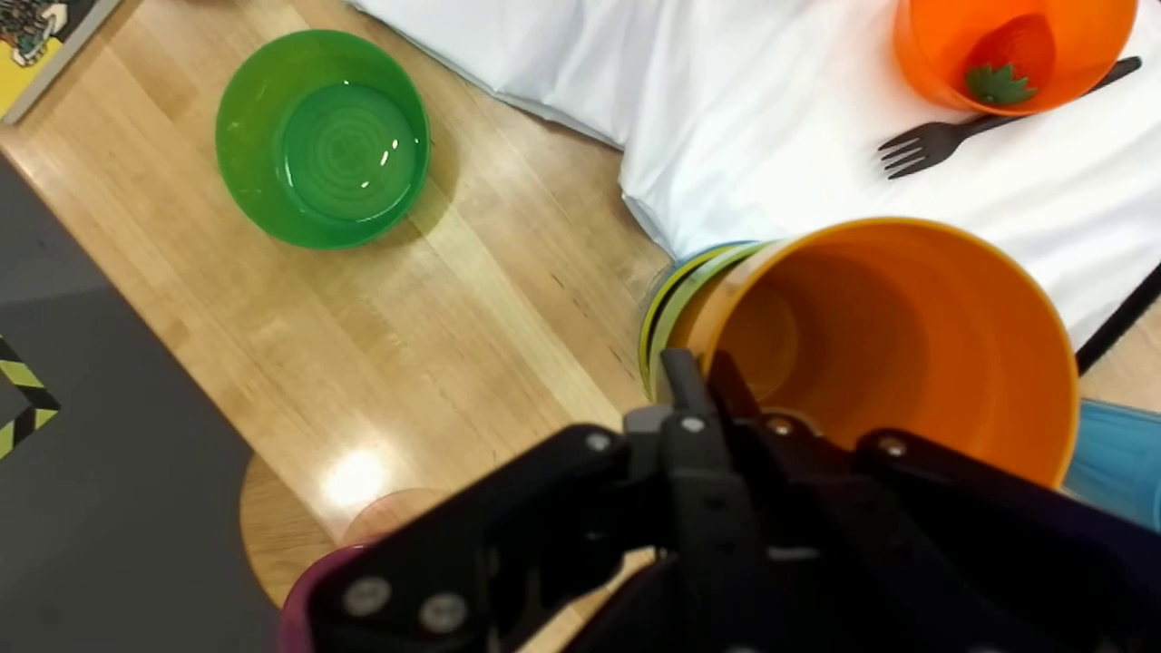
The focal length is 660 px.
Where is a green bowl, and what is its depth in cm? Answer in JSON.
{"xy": [248, 150], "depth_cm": 39.1}
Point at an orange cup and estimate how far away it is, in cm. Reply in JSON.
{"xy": [916, 345], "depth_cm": 21.3}
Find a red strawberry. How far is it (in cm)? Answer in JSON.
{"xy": [1019, 55], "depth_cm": 35.7}
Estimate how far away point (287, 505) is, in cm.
77.4
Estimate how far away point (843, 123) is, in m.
0.403
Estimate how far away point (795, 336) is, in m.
0.279
